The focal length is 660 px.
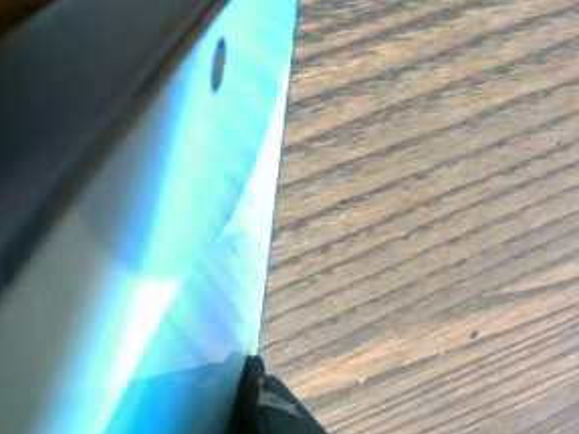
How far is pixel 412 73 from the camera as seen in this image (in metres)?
0.101

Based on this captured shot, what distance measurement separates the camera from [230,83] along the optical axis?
0.218 feet

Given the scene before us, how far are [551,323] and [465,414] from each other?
3.2cm

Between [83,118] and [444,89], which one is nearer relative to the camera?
[83,118]

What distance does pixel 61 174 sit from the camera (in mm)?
51

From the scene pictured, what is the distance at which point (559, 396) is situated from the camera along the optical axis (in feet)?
0.731

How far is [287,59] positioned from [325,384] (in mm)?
81

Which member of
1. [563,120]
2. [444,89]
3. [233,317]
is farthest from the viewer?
[563,120]

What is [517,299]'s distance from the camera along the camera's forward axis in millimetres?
166

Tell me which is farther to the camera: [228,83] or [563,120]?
[563,120]

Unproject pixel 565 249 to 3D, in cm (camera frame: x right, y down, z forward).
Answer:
(6.2, 0.7, 16.5)

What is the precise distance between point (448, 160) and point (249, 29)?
2.42 inches

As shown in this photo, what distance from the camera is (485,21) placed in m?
0.104

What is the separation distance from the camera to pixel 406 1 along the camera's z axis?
0.092m

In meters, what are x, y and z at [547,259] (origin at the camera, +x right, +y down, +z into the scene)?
(0.057, 0.009, 0.163)

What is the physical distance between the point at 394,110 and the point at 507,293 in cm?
7.4

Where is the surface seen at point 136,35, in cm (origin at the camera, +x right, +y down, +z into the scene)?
(-1.4, -1.7, 5.7)

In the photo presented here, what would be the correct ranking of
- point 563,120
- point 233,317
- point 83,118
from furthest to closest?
1. point 563,120
2. point 233,317
3. point 83,118

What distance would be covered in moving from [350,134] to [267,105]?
0.091ft

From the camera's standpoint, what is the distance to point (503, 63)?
0.112m

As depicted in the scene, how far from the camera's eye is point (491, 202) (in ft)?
0.441

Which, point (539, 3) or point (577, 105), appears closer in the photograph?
point (539, 3)

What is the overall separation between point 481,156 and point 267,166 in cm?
5.7
